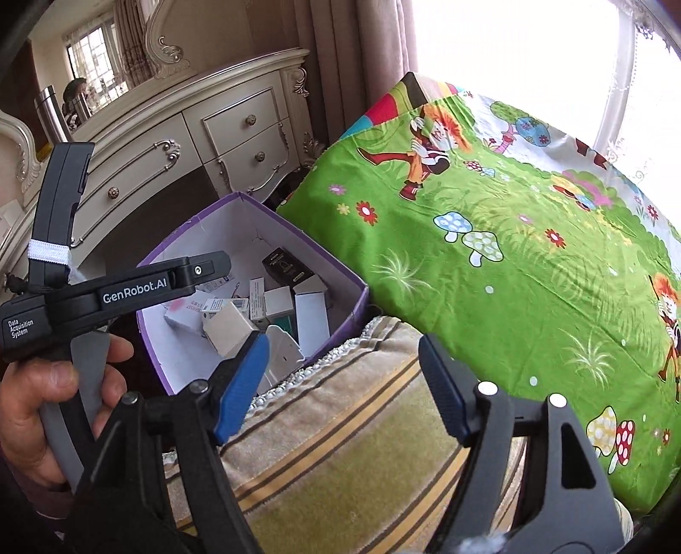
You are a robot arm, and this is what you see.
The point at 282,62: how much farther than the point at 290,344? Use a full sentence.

In this image, the point at 282,62 is behind the point at 290,344 by roughly 0.221 m.

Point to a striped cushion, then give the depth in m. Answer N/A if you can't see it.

341,448, 0.114 m

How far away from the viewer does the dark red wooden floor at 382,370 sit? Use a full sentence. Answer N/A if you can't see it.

N/A

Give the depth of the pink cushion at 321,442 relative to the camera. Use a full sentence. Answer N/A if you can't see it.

N/A

